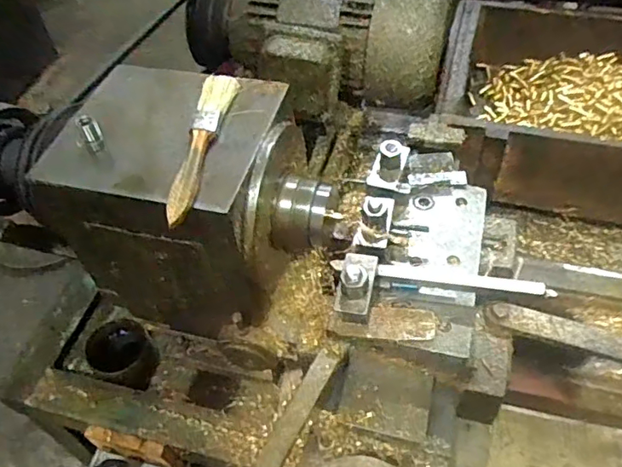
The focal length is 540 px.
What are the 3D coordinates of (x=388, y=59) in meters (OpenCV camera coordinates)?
(0.096, -0.218, 0.677)

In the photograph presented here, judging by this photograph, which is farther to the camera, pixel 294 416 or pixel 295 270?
pixel 295 270

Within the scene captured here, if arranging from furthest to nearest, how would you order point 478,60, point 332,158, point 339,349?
point 478,60 > point 332,158 > point 339,349

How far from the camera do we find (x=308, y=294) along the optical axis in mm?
559

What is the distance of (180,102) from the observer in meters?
0.481

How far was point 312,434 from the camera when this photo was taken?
1.449ft

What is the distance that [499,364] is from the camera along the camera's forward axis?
0.466 meters

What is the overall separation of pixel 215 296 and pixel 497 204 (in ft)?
1.501

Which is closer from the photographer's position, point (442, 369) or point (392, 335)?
point (392, 335)

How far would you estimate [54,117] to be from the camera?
0.496 m

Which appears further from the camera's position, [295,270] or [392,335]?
[295,270]

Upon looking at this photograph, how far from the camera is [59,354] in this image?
68.5 centimetres

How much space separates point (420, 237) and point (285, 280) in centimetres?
16.1

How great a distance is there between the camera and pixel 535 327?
1.552 feet

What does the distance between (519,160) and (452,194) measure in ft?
0.720

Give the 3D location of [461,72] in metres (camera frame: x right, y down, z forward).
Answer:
(0.202, -0.216, 0.728)

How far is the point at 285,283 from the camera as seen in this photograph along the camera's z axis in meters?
0.570

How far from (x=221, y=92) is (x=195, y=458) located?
1.314ft

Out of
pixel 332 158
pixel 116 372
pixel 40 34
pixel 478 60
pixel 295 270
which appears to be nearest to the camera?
pixel 295 270

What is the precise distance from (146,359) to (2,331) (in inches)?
42.32

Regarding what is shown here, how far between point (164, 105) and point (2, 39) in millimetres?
2050

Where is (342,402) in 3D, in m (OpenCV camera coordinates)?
(0.025, 0.138, 0.441)

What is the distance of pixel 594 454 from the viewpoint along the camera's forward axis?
1.676 feet
